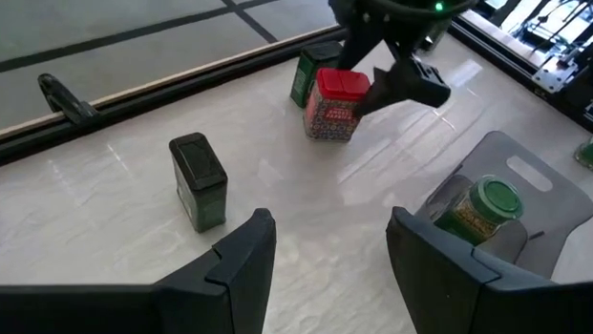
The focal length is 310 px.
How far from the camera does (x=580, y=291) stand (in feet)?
0.13

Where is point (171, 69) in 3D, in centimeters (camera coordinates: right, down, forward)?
(-67.3, -52.7, 167.4)

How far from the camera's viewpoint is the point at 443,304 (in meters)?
0.07

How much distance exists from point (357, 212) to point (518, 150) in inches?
8.35

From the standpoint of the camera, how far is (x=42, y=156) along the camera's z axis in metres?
0.32

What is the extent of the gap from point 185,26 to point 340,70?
6.151ft

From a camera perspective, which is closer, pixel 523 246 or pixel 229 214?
pixel 229 214

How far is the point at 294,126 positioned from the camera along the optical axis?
0.42 metres

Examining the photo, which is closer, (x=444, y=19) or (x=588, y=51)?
(x=444, y=19)

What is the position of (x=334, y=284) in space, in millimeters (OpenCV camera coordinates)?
(38, 117, 305)

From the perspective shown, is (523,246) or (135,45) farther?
(135,45)

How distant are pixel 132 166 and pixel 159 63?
5.149ft

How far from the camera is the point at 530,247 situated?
372mm

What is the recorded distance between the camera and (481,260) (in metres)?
0.07

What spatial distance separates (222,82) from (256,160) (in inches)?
5.41

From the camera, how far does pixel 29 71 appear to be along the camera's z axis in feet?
4.93

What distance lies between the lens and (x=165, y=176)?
0.34 metres

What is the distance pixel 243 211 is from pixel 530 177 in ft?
1.15

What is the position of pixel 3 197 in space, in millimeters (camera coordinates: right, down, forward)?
(-271, 28, 288)

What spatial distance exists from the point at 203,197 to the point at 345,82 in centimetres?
21.1

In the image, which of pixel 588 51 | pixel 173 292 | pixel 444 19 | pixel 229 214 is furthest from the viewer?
pixel 588 51

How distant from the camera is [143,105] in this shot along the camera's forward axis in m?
0.37

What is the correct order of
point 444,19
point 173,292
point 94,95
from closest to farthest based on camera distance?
point 173,292 → point 444,19 → point 94,95
